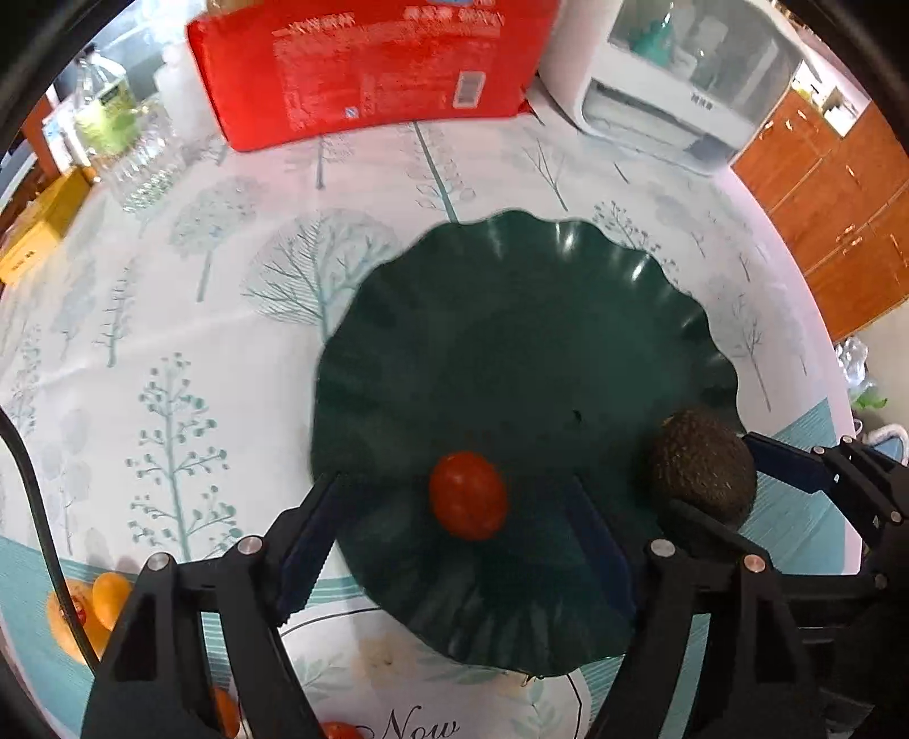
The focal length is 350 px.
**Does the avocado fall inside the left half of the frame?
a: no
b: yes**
a: no

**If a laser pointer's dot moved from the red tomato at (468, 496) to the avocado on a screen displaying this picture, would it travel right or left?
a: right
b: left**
a: right

